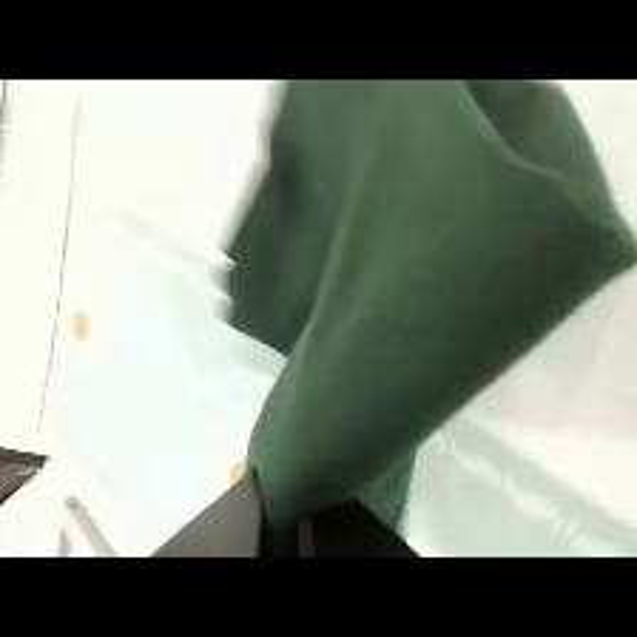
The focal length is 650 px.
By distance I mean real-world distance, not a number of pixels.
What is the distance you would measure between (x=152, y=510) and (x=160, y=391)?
114 millimetres

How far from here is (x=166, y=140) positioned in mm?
524

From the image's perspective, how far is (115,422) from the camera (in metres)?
0.649

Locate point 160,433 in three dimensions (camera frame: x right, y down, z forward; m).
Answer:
(-0.102, 0.070, 0.576)

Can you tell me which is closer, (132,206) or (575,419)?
(575,419)

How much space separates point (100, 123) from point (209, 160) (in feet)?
0.655

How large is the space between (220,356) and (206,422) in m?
0.059

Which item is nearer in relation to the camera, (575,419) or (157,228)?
(575,419)

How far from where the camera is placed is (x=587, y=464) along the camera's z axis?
11.04 inches

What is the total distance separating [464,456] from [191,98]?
1.083 feet

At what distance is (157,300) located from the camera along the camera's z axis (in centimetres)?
56.2

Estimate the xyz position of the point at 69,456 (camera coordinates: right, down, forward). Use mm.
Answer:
(-237, 117, 747)

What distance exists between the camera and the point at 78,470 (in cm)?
73.1

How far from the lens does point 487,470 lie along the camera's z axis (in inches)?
12.55

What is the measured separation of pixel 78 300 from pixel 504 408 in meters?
0.515

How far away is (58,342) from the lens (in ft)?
2.475

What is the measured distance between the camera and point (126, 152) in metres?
0.582

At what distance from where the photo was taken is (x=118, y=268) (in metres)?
0.620

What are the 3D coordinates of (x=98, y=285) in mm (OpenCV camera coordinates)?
(-180, -69, 658)

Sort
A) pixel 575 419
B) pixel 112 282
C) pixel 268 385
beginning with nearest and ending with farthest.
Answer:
pixel 575 419 < pixel 268 385 < pixel 112 282

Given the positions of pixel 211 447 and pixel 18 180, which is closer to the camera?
pixel 211 447

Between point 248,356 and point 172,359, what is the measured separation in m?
0.111

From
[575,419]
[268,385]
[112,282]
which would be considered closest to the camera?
[575,419]
